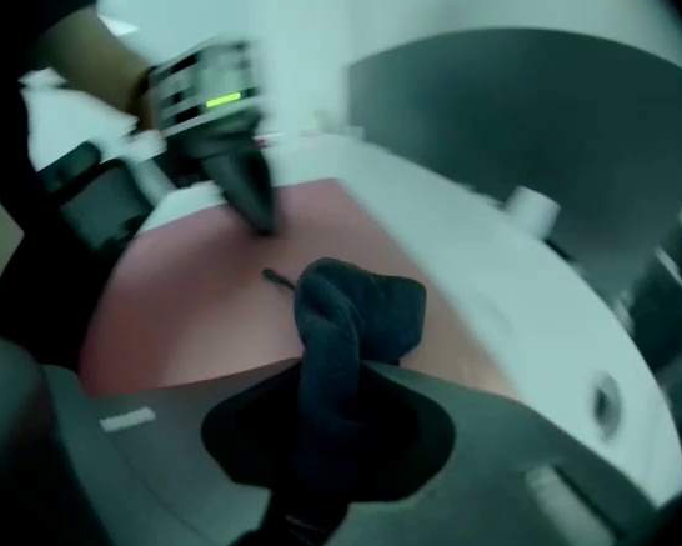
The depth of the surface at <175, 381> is 11 centimetres.
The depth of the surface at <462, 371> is 11 centimetres.
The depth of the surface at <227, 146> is 13 centimetres.
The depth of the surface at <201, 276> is 18 centimetres.
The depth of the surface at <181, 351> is 12 centimetres.
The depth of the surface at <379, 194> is 27 centimetres.
